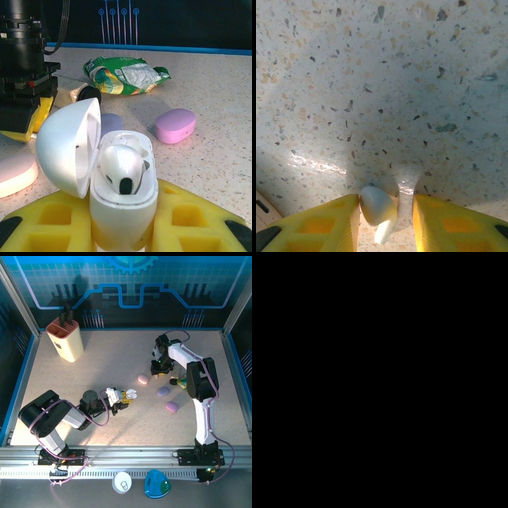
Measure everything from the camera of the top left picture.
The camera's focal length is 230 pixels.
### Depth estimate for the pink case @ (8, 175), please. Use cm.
23.0 cm

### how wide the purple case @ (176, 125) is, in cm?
5.1 cm

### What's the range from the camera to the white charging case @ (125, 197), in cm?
6.0 cm

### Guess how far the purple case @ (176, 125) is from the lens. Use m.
0.283 m

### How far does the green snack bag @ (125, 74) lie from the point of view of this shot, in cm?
42.4 cm

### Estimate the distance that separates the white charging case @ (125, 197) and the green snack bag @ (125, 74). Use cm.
37.6 cm

